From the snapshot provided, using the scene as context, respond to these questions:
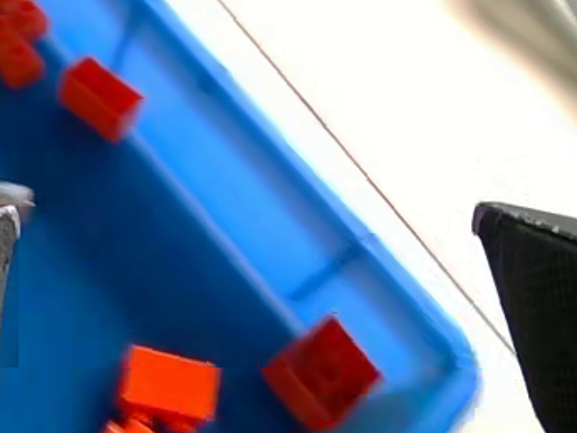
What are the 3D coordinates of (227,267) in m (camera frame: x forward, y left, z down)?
(0.258, 0.024, 0.020)

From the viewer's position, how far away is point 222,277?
25.5 cm

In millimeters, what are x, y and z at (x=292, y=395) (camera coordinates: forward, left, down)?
(237, -1, 62)

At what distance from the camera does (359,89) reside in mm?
345

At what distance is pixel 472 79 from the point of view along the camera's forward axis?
38.8 centimetres

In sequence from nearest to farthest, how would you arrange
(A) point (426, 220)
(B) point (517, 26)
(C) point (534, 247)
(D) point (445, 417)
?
(C) point (534, 247), (D) point (445, 417), (A) point (426, 220), (B) point (517, 26)

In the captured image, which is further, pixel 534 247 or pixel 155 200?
pixel 155 200

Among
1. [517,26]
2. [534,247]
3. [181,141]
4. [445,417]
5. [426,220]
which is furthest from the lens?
[517,26]

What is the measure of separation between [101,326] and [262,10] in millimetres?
193

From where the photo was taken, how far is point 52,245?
23.2 centimetres

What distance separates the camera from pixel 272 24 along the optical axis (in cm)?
34.1

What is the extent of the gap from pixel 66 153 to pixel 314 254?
0.104 meters

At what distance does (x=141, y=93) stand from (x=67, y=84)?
29 millimetres

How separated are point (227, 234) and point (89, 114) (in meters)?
0.072

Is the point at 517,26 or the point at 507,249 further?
the point at 517,26

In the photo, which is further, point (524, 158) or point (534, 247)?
point (524, 158)

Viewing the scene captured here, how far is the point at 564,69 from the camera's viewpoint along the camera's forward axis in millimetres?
423

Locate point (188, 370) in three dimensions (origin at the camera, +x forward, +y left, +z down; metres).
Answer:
(0.217, 0.033, 0.050)

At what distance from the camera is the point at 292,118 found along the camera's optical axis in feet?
1.025

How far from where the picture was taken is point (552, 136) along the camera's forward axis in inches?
15.48

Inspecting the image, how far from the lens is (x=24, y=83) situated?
0.253 metres

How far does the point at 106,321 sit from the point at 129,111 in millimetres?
82
